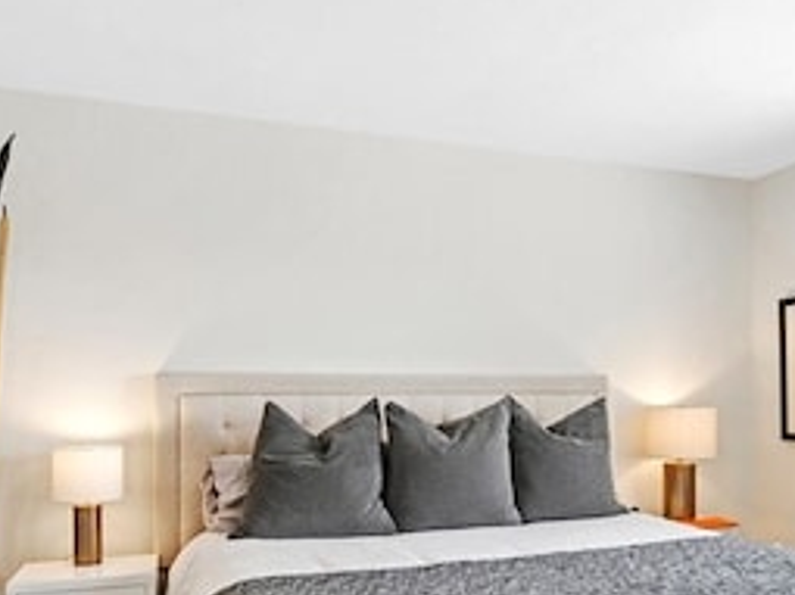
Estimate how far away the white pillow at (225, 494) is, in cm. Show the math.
Opposite edges: (228, 453), (221, 533)
Real size ~ 31.1 cm
Apparent size = sqrt((228 - 221)**2 + (533 - 453)**2) = 80 px
Focal length ~ 890 px
Depth = focal length * real size / apparent size = 890 * 31.1 / 80 = 346.0 cm
